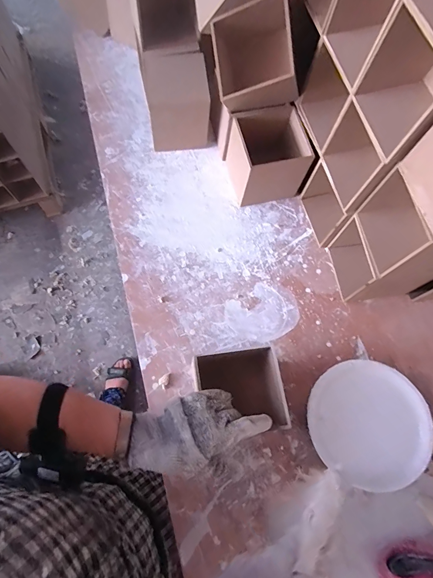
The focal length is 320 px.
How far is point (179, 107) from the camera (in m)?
0.557
